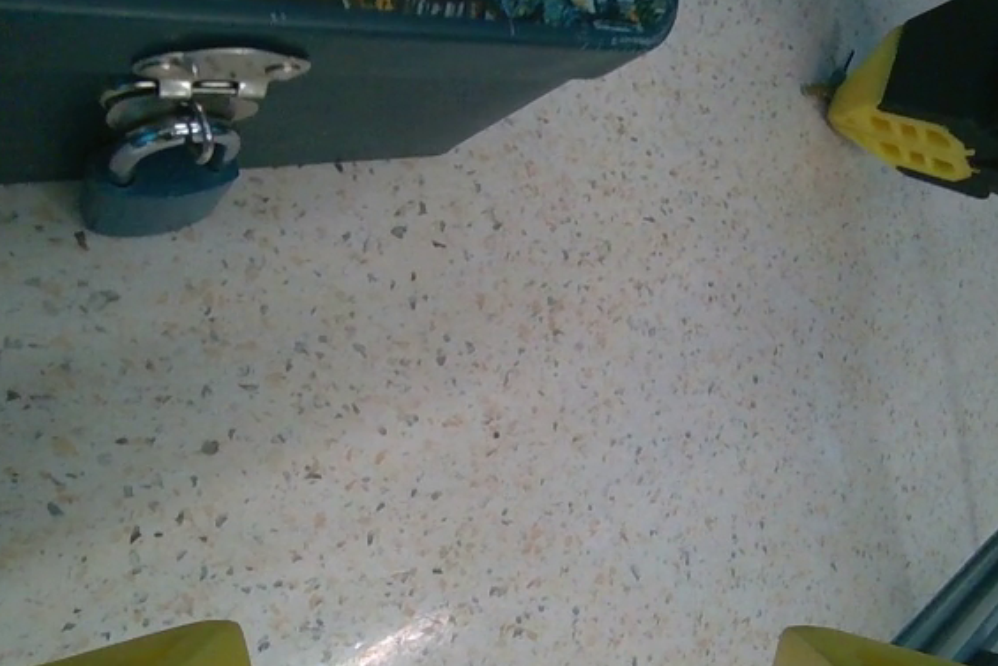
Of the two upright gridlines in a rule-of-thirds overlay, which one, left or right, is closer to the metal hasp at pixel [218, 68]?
left
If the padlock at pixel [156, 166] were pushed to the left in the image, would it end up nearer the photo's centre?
no
